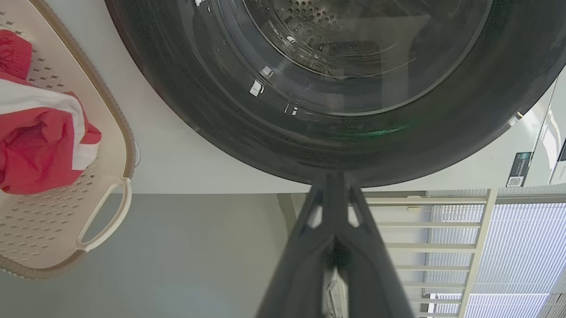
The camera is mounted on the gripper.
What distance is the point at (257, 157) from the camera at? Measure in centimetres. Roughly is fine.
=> Approximately 49 cm.
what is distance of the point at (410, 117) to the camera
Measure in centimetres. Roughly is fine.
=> Approximately 45 cm.
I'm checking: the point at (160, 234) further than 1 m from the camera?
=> No.
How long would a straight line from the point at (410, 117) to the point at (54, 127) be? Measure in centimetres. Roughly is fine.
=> Approximately 46 cm.
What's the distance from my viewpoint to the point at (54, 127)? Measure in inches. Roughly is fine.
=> Approximately 18 in.
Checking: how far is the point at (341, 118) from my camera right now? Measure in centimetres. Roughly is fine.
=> Approximately 49 cm.
